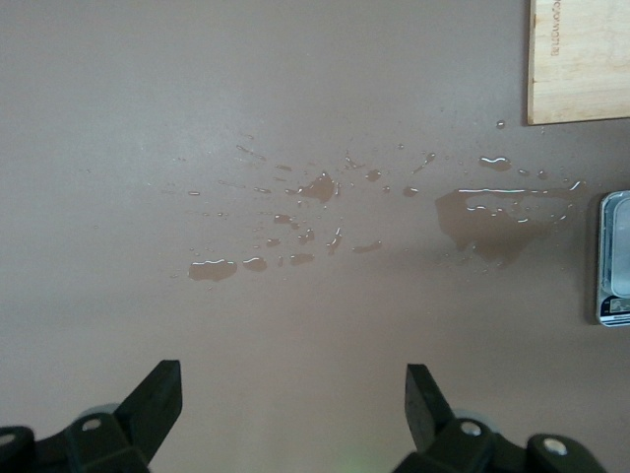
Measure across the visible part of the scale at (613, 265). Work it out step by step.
Actual size ≈ 20.3 cm
Edge pixels: (613, 192), (613, 326)
Size in the image = 326 - 192 = 134 px
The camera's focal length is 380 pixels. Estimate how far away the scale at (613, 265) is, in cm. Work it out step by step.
Depth = focal length × actual size / size in the image = 380 × 20.3 / 134 = 57.6 cm
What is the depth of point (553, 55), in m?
0.499
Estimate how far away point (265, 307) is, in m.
0.582
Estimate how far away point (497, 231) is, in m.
0.559
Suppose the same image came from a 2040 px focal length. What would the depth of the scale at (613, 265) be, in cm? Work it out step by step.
Depth = focal length × actual size / size in the image = 2040 × 20.3 / 134 = 309.0 cm
